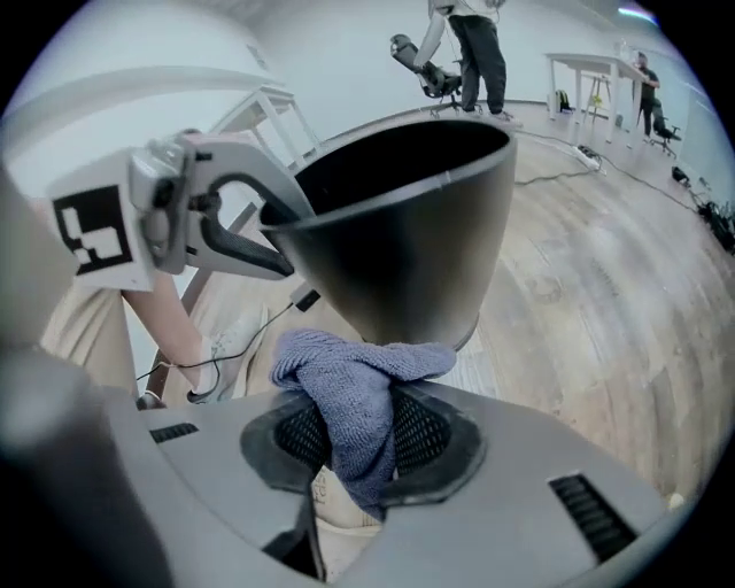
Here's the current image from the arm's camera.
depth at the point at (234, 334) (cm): 35
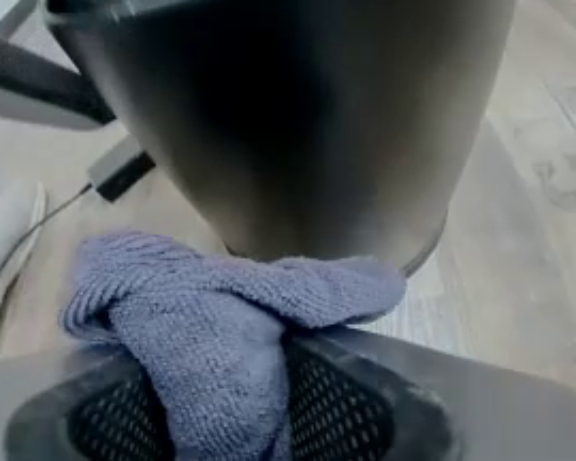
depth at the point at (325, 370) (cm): 9
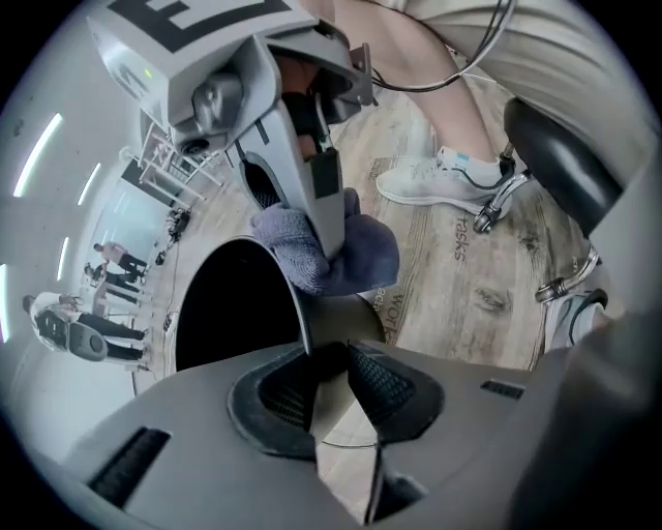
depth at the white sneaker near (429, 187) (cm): 28
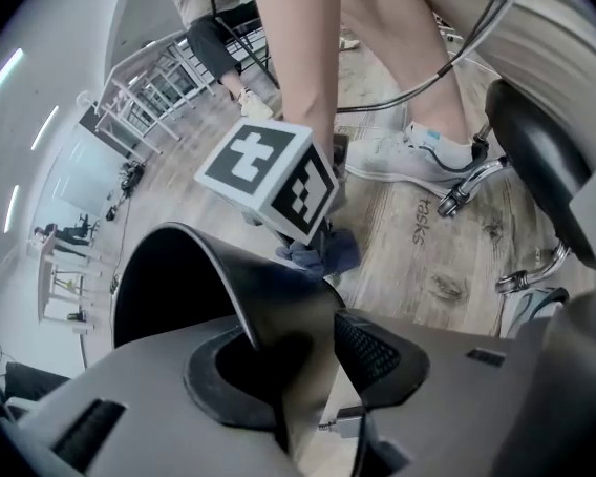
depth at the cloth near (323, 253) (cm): 22
